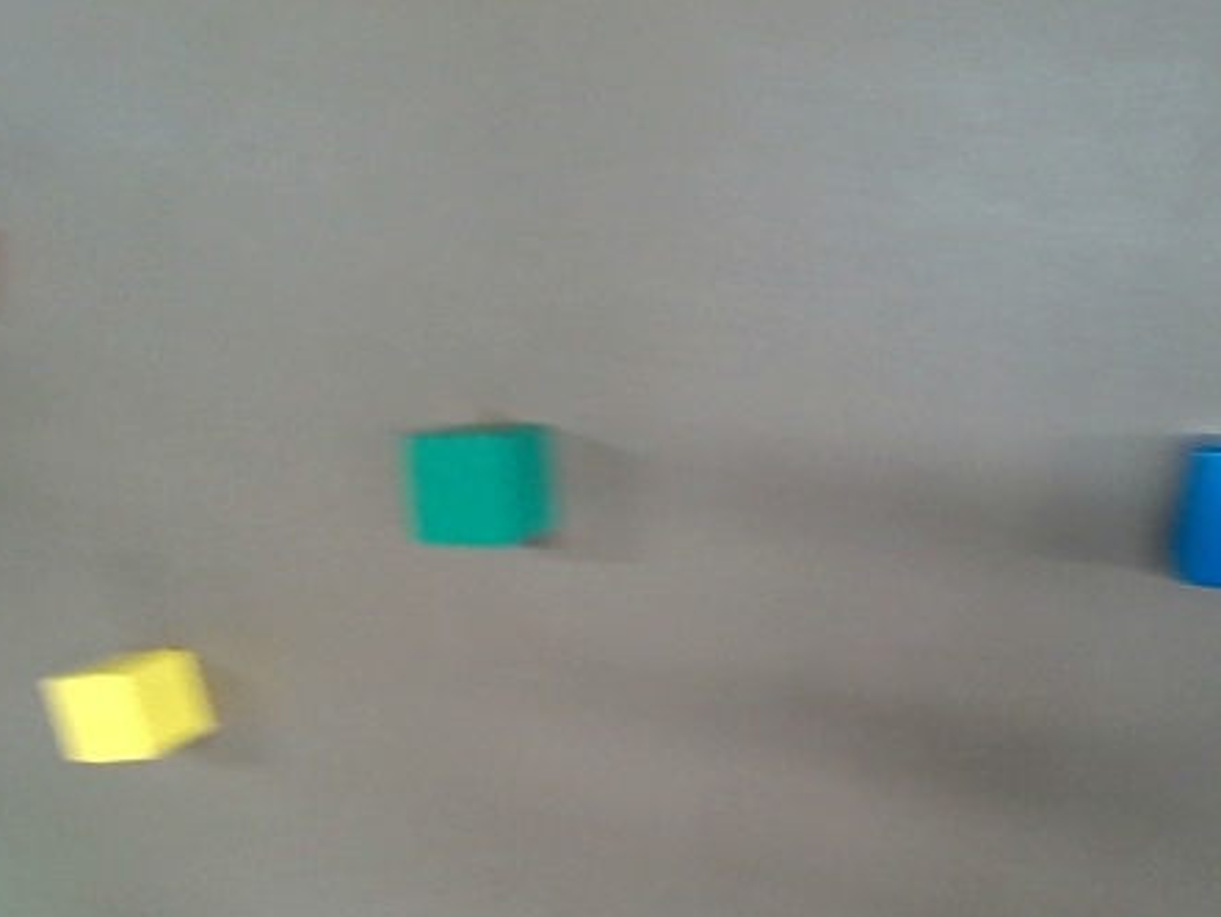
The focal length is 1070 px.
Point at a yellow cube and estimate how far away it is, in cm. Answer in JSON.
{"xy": [139, 705], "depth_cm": 57.1}
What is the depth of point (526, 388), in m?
0.496
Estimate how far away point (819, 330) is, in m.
0.447
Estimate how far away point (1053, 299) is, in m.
0.415
